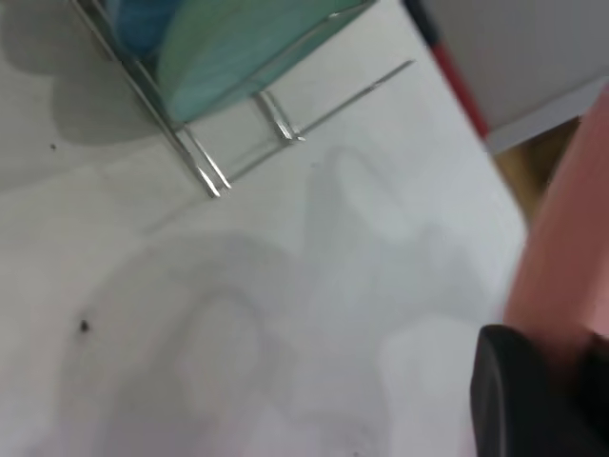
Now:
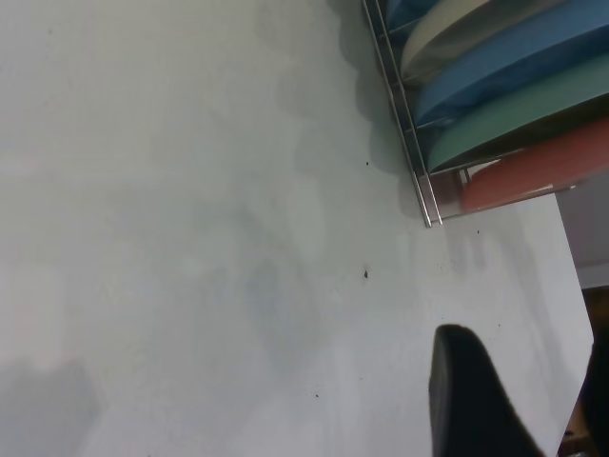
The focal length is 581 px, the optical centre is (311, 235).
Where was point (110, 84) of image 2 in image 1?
out of view
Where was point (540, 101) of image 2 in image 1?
out of view
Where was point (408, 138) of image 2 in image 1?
[141, 80]
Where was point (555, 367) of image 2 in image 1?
[473, 287]
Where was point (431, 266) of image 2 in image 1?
[235, 251]
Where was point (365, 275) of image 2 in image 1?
[87, 328]
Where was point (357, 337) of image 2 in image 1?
[84, 438]
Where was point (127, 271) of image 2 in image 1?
out of view
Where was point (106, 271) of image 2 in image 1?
out of view
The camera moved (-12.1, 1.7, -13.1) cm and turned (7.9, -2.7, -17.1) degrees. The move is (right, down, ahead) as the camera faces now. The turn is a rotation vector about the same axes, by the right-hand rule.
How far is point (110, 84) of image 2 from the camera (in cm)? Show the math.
Same point in image 1: out of view, so can't triangulate
Estimated depth ≈ 23.6 cm
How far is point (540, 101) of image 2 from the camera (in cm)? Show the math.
Same point in image 1: out of view, so can't triangulate
Estimated depth ≈ 32.4 cm
